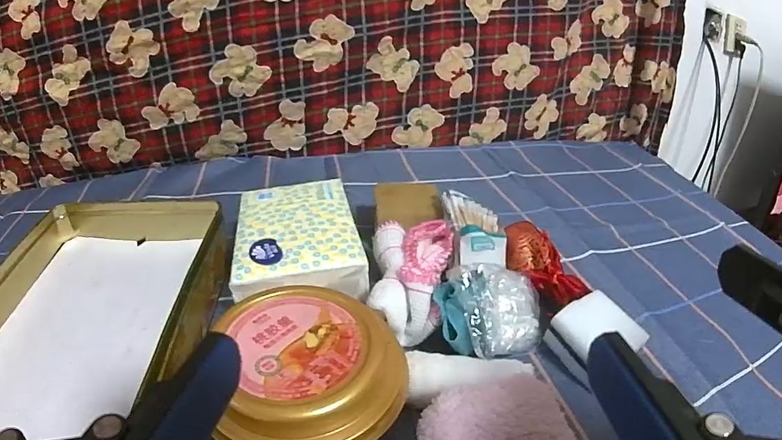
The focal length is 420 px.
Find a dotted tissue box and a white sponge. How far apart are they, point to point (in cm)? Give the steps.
Dotted tissue box: pixel (298, 245), depth ≈ 28.0 cm
White sponge: pixel (597, 317), depth ≈ 26.2 cm
Gap across the image ≈ 21.0 cm
Depth gap = 28.0 − 26.2 = 1.8 cm
Distance = √(gap across the image² + depth gap²) = √(21.0² + 1.8²) = 21.1 cm
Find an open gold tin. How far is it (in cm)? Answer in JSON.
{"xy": [81, 297], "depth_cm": 26.7}
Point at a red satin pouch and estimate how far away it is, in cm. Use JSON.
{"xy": [538, 259], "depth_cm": 32.6}
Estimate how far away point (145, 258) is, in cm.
32.1
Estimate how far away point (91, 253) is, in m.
0.313
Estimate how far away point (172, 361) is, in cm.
20.0
